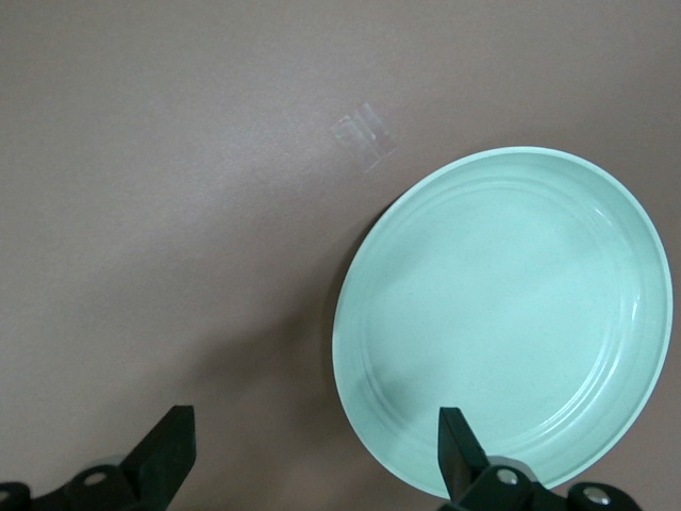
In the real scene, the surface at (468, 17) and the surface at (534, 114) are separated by 6.4 cm, point to point.
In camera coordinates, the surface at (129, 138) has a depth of 19.9 cm.
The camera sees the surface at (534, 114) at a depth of 23.2 cm.
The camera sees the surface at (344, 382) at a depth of 20.8 cm.
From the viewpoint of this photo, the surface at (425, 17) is 21.5 cm away.
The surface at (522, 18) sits 22.4 cm from the camera.
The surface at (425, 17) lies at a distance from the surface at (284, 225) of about 13.2 cm.
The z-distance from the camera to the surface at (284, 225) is 21.7 cm.
